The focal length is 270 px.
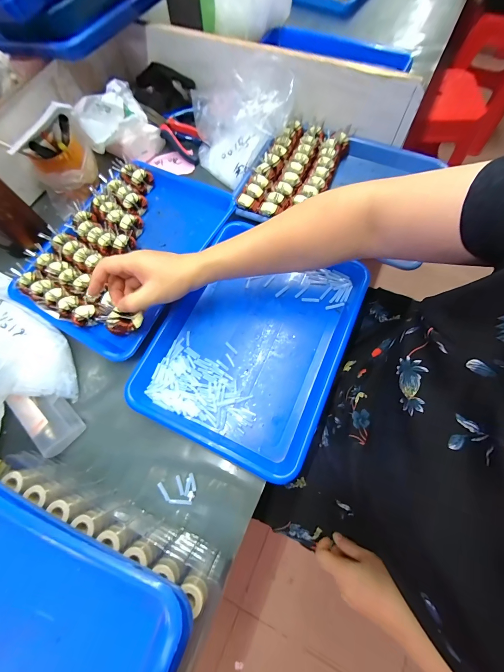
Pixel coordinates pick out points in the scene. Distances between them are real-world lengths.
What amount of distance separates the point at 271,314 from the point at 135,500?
12.12 inches

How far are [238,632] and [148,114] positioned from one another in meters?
1.38

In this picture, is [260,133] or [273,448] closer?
[273,448]

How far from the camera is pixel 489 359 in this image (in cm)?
20.1

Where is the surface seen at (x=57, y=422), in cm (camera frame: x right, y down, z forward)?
(-25.6, 11.3, 35.5)

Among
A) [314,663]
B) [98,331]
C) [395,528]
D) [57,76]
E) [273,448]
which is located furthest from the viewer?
[314,663]

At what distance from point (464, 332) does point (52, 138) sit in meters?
0.62

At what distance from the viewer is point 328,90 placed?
462mm

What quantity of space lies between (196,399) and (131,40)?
0.70 m

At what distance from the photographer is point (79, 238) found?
1.455ft

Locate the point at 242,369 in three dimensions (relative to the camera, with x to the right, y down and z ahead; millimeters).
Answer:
(-14, 48, 389)

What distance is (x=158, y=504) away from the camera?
0.34 meters

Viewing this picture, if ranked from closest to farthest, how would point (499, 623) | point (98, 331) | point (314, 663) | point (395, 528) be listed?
point (499, 623) → point (395, 528) → point (98, 331) → point (314, 663)

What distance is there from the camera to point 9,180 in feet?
1.52

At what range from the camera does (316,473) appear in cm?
42.6

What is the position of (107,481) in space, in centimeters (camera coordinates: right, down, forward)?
(-18.4, 18.6, 34.6)

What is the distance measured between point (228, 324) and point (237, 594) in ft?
3.08

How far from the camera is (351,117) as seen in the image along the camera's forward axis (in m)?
0.48

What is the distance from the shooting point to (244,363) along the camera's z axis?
393 mm

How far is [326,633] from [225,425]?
934 millimetres

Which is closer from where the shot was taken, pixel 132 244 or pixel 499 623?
pixel 499 623

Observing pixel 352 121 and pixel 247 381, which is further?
pixel 352 121

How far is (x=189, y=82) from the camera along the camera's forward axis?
525mm
